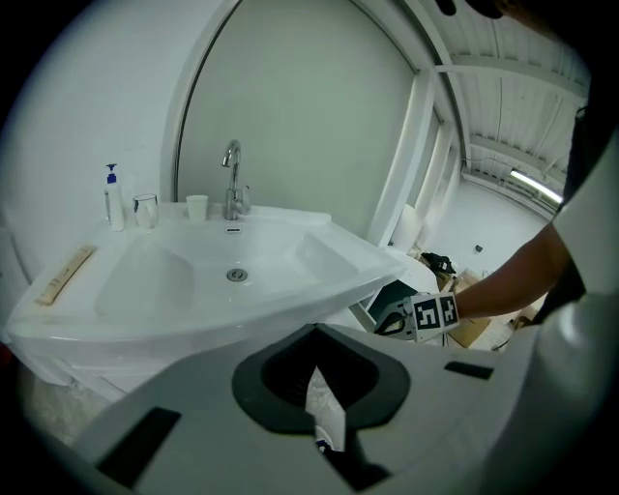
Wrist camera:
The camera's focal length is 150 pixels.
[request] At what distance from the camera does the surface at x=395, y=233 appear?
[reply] Roughly 213.6 cm from the viewpoint.
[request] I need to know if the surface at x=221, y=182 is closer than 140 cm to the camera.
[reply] Yes
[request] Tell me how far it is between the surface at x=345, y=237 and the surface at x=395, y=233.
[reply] Around 189.1 cm, point to point.
